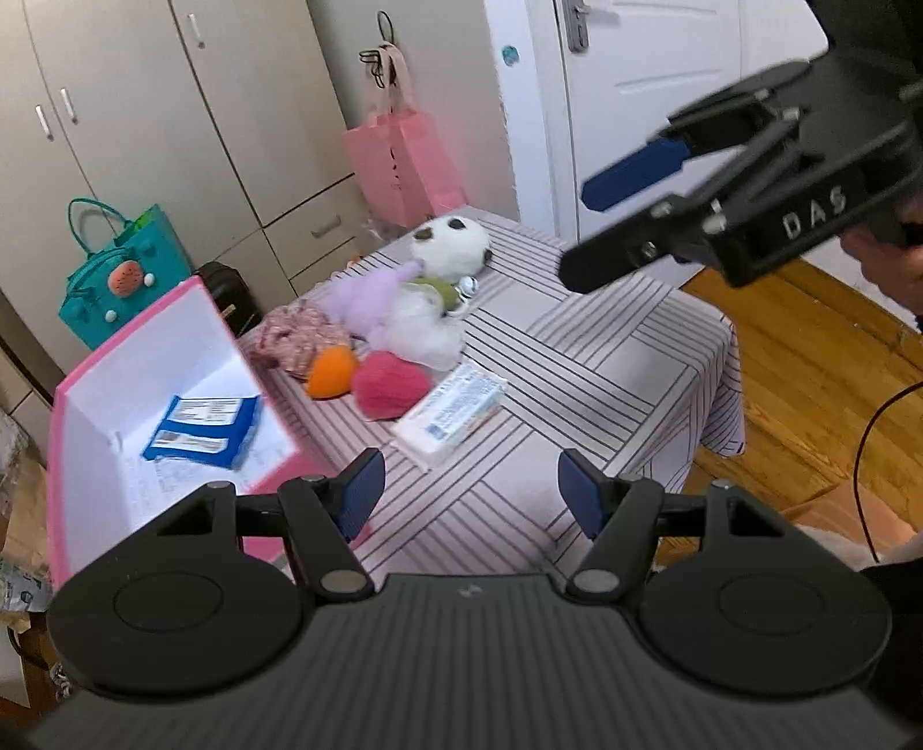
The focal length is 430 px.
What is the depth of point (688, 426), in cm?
32.8
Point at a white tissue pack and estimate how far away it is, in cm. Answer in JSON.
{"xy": [450, 413], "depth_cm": 30.5}
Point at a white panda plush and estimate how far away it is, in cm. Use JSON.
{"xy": [453, 243], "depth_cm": 40.8}
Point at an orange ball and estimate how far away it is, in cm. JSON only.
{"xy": [330, 372], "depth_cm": 34.6}
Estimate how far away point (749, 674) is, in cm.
3.4
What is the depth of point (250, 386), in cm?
39.0
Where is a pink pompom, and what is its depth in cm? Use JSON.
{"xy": [390, 384], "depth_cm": 31.9}
